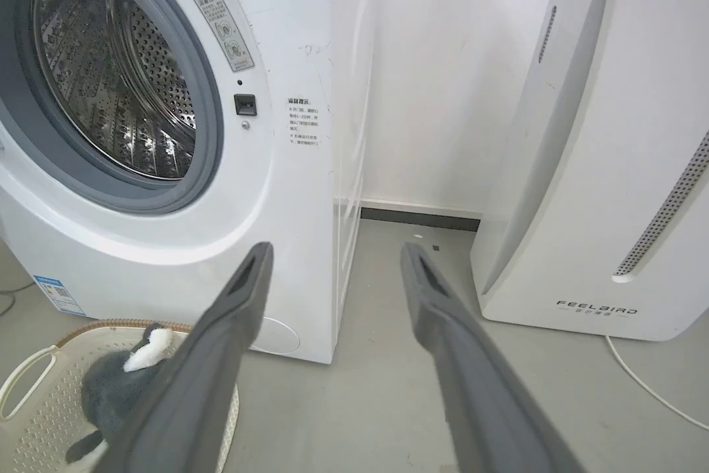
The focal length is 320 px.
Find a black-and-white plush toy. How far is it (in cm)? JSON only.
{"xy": [120, 375], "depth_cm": 48.2}
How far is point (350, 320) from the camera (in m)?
0.705
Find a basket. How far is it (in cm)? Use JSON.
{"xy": [30, 437], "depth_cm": 42.2}
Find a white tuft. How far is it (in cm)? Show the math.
Location: (144, 359)
Opposite edges: (135, 370), (171, 330)
Size in the image = √((171 − 135)² + (370 − 330)²) = 54 px
Real size ≈ 7.8 cm
Distance from the camera = focal length × real size / size in the image = 320 × 7.8 / 54 = 46.2 cm
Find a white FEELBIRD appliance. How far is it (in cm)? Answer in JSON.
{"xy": [613, 244], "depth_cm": 50.0}
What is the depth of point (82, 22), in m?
0.600
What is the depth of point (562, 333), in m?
0.672
